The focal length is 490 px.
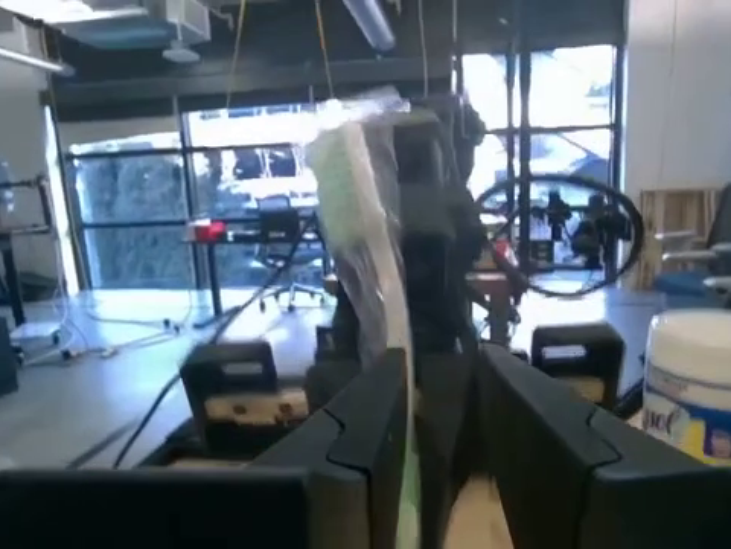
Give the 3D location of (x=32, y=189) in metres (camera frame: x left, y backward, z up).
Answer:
(2.581, -4.016, 0.657)

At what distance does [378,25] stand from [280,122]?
119.5 cm

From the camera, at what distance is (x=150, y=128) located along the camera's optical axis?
4.687 meters

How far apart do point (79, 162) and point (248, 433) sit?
5.498m

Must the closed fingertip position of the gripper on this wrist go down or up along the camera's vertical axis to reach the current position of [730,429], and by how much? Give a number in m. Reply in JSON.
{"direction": "down", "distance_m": 0.095}

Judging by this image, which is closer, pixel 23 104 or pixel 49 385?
pixel 49 385

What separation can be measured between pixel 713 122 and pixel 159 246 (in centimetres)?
490.8

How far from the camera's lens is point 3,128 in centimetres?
455.0

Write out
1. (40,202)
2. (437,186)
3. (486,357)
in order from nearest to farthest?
(486,357) → (437,186) → (40,202)

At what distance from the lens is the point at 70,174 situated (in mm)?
4939

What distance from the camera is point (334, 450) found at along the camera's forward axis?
6.2 cm

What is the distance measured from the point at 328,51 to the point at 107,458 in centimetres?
343.3

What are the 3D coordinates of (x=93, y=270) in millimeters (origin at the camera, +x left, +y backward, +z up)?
(2679, -5068, 36)

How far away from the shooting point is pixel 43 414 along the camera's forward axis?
2.886m

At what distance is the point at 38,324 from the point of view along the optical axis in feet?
13.694

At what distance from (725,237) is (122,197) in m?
4.899

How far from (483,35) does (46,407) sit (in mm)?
4017

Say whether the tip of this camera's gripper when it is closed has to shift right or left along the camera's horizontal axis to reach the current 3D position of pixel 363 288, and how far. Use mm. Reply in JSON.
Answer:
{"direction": "left", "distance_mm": 19}

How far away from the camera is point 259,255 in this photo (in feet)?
14.723

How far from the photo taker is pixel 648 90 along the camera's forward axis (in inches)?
145.67

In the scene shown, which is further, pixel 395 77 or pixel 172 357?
pixel 395 77

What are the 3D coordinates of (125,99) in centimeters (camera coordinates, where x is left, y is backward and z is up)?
(218.9, -468.2, 159.9)

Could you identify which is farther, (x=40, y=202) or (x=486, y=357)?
(x=40, y=202)

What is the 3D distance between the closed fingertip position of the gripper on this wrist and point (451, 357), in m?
0.082

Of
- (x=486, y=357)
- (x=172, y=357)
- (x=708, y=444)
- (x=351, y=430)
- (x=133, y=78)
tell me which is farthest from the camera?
(x=133, y=78)

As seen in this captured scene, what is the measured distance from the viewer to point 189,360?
21.0cm

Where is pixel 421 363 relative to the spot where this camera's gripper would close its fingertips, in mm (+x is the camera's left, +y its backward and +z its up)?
(-3, -82, -14)
